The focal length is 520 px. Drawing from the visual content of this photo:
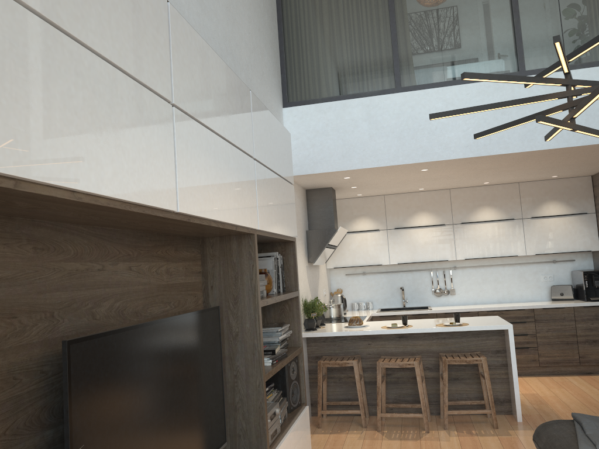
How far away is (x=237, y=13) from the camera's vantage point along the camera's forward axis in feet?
13.0

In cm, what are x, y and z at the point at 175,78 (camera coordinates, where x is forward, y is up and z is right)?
(190, 54, -45)

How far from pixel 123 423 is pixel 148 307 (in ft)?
1.93

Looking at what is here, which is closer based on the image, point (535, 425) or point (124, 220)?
point (124, 220)

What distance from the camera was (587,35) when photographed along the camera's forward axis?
474cm

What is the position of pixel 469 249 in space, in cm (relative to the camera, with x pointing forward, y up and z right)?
(676, -33, 221)

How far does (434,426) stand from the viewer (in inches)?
181

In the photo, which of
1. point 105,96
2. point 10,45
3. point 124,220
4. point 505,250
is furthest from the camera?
point 505,250

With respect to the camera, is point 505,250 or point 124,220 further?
point 505,250

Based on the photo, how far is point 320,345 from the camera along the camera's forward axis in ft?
17.1

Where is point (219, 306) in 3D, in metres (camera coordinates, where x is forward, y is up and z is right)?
(2.79, -0.44, -0.43)

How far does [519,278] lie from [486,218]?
95 cm

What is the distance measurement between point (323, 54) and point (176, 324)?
150 inches

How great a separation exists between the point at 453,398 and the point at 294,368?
2.12m

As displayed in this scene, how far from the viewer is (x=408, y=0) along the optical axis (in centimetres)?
510

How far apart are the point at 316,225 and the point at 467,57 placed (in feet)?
7.90

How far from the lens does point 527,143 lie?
4.73m

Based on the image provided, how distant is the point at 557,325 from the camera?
6228 mm

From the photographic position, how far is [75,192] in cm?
129

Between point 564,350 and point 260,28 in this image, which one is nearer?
point 260,28

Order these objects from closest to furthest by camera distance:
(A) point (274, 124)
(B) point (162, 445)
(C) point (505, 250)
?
1. (B) point (162, 445)
2. (A) point (274, 124)
3. (C) point (505, 250)

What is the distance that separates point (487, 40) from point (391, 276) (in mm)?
3438

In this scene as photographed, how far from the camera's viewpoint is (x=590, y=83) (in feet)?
7.52
